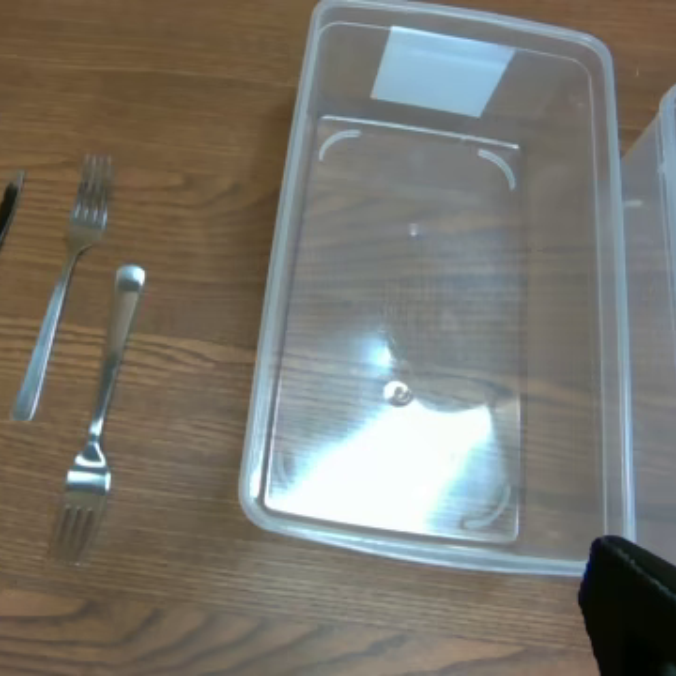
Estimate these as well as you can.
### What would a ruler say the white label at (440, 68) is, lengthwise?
Around 80 mm.

